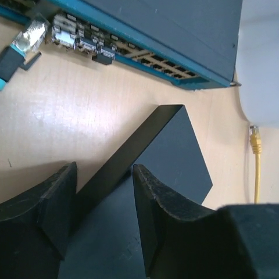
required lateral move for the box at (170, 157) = Right
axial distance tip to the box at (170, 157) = 2.1 cm
